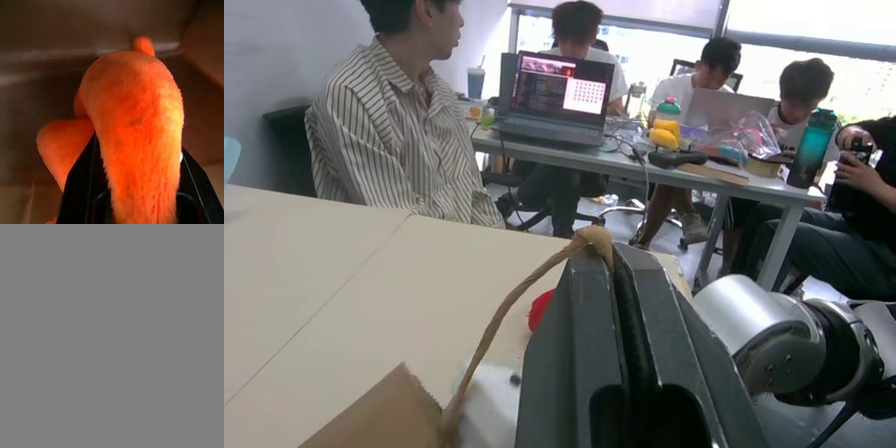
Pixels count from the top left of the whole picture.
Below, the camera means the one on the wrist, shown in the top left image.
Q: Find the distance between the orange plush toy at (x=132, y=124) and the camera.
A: 62 millimeters from the camera.
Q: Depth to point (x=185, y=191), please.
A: 62 millimeters or so.
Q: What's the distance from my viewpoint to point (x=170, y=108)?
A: The depth is 65 millimeters.
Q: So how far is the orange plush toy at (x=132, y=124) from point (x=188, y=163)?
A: roughly 24 millimeters
